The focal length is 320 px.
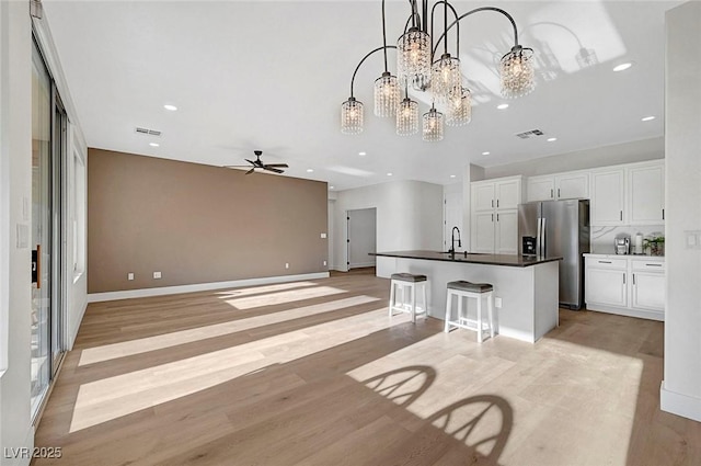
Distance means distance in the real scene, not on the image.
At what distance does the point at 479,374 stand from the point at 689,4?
9.93ft

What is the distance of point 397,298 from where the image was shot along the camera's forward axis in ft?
17.5

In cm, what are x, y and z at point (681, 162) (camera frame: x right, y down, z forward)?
(223, -47, 215)

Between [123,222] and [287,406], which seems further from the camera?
[123,222]

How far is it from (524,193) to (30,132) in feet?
21.5

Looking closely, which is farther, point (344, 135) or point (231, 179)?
point (231, 179)

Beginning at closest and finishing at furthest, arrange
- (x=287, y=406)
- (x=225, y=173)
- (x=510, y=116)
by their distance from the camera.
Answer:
(x=287, y=406), (x=510, y=116), (x=225, y=173)

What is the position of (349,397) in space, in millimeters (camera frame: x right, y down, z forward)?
(-4, 1236, 2408)

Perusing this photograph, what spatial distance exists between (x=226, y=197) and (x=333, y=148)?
3081mm

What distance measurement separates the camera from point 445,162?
6719 millimetres

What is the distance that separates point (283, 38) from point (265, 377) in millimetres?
2782

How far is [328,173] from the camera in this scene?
7.91 m

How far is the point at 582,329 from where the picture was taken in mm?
4035

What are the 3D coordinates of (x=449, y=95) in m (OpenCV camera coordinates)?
(0.70, -0.97, 2.27)

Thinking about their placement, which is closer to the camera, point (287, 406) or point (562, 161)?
point (287, 406)

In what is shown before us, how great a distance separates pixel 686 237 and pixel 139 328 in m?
5.52

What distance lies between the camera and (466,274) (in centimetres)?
427

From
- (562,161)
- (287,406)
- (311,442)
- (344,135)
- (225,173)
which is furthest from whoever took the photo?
(225,173)

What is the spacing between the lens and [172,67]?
2.93 m

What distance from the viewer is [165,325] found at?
4316 millimetres

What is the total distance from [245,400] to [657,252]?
5.83m

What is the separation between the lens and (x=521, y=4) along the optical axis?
217 centimetres

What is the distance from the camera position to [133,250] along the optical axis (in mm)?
6094
